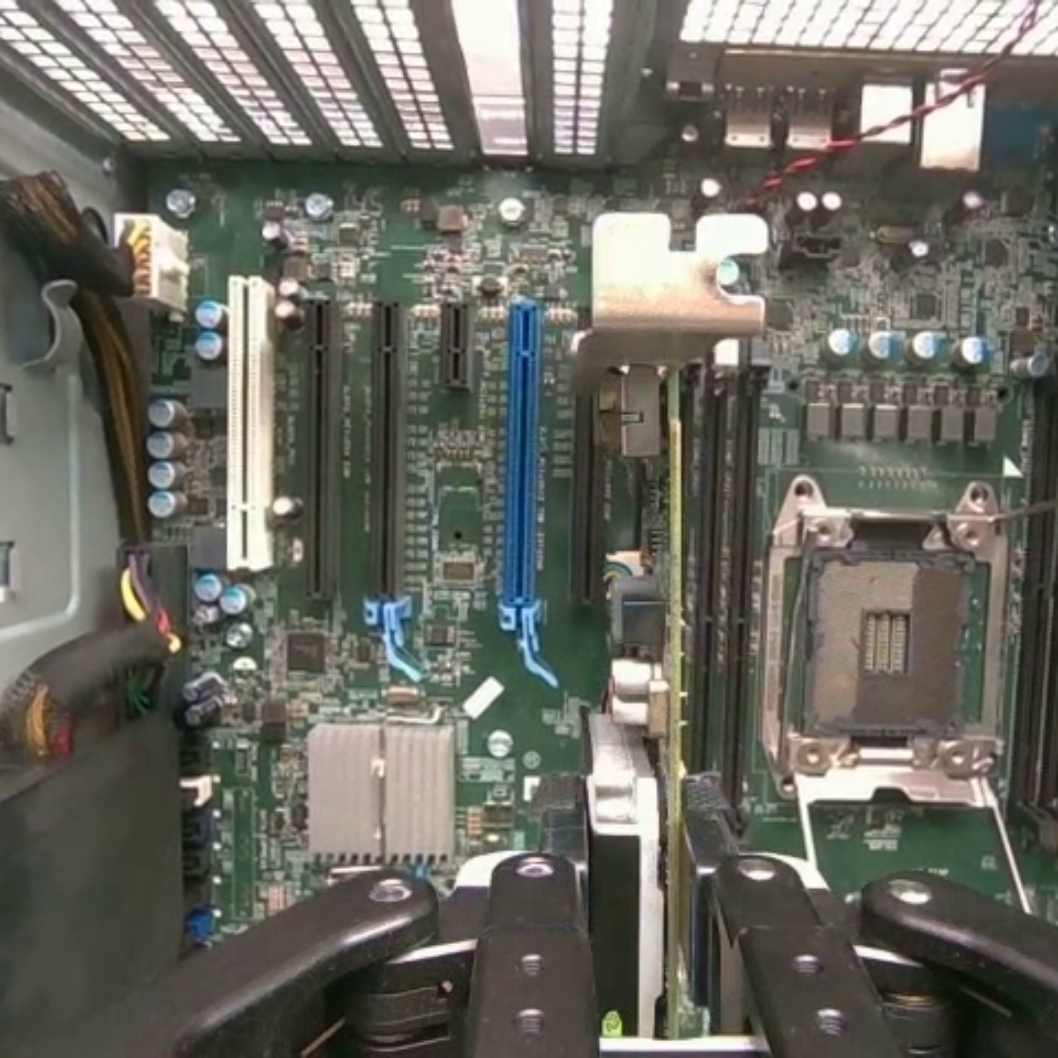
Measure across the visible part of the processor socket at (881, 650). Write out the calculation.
Actual span ≈ 8.0 cm
Endpoints: (877, 766), (888, 511)
Span in pixels = √((888 - 877)² + (766 - 511)²) = 255 px
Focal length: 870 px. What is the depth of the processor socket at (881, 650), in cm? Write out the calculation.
Depth = focal length × actual span / span in pixels = 870 × 8.0 / 255 = 27.3 cm
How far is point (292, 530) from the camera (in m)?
0.270
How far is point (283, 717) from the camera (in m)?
0.273
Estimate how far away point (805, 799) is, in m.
0.262
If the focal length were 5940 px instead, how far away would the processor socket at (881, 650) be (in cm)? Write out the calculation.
Depth = focal length × actual span / span in pixels = 5940 × 8.0 / 255 = 186.4 cm
